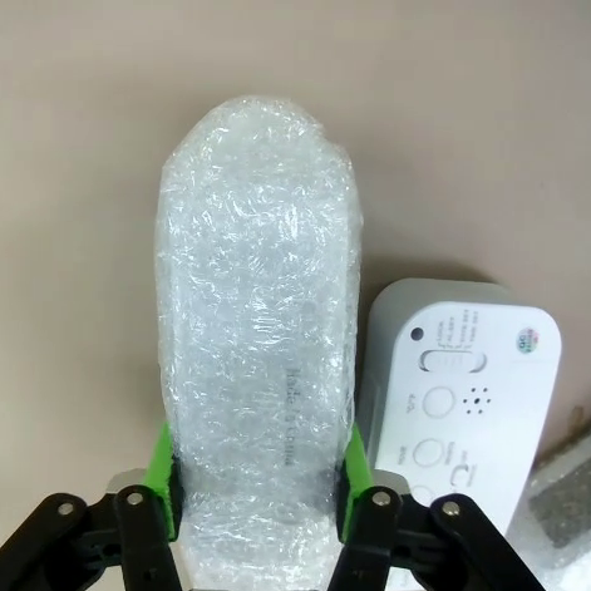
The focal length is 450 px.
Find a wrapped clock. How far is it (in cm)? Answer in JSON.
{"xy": [259, 289], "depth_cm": 11.3}
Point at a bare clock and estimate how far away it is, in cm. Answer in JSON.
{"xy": [459, 389], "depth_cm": 14.6}
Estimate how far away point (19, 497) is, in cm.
23.7
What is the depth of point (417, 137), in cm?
16.9
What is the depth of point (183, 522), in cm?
13.4
